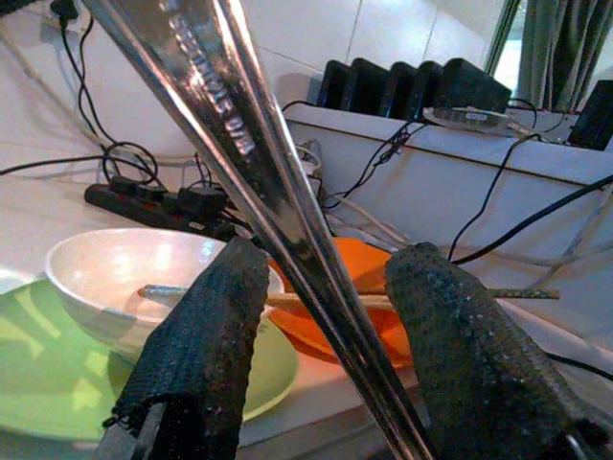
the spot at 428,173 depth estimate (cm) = 54.1
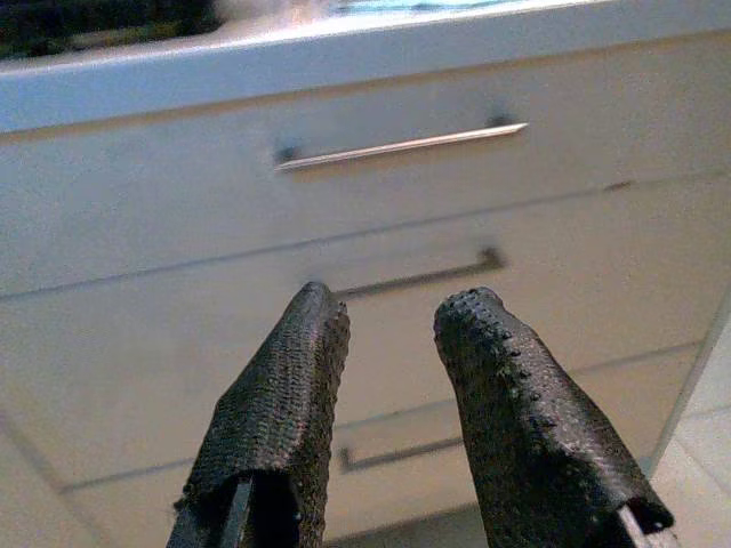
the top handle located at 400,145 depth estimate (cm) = 34.0
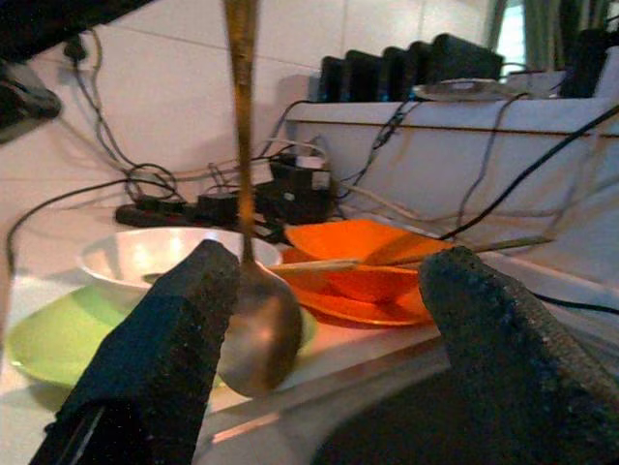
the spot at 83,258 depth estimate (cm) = 30.7
